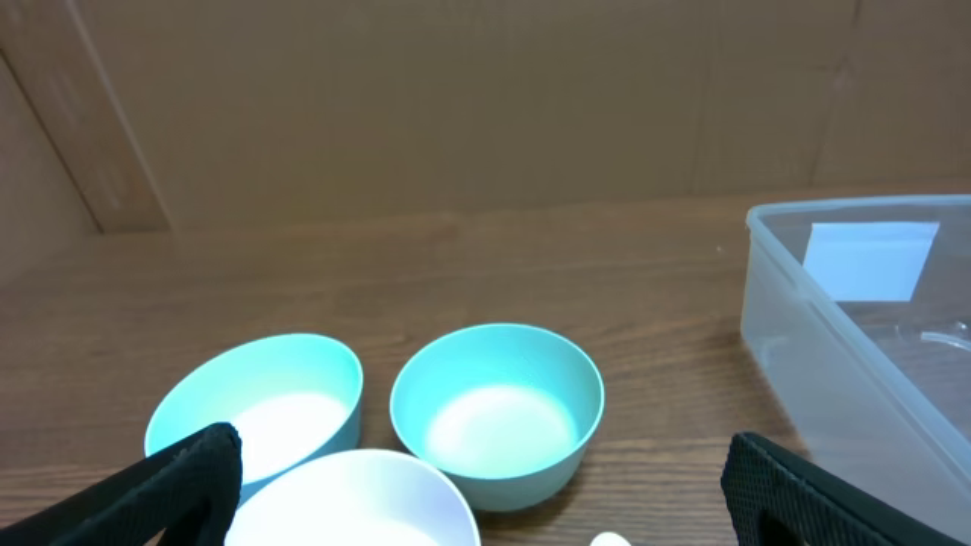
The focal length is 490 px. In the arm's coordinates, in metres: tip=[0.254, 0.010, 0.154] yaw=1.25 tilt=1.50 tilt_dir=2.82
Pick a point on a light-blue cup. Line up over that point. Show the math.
Light-blue cup: at (496, 393)
Spot straight below the gripper: below the image
Gap right in the image ≈ -0.003 m
Gap up in the image ≈ 0.181 m
Image right, in the arm's axes = (cos(yaw), sin(yaw)) = (cos(1.25), sin(1.25)) = (0.315, 0.949)
Image up, in the arm's axes = (-sin(yaw), cos(yaw)) = (-0.949, 0.315)
Move = gap right · image right + gap up · image up = -0.003 · (0.315, 0.949) + 0.181 · (-0.949, 0.315) = (-0.173, 0.054) m
New position = tip + move = (0.254, 0.010) + (-0.173, 0.054) = (0.081, 0.064) m
Length of the move = √((-0.173)² + 0.054²) = 0.181 m
Lined up before the move (within 0.02 m)? 0.181 ≥ 0.02, so no
